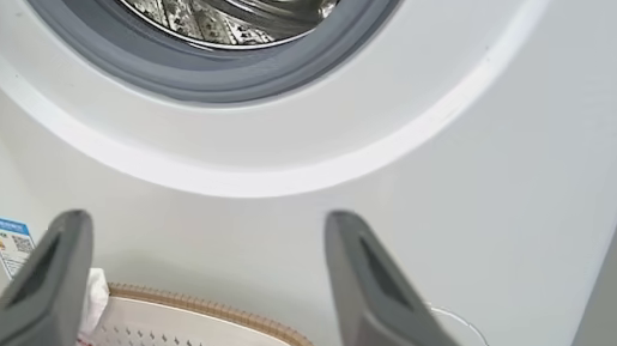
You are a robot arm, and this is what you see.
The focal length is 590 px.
Question: How much distance lies between the washing machine at column 548, row 131 and point column 431, row 231, point to point? [millimeters] No need to be exact. Answer in JSON.
Answer: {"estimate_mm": 113}

Question: How far is the washing machine at column 548, row 131 from where the picture was taken? [millimeters] No need to be exact. Answer in JSON.
Answer: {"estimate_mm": 404}

Question: Pick the farther one: point column 369, row 273 or point column 531, row 235. Answer in JSON.
Answer: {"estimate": "point column 531, row 235"}

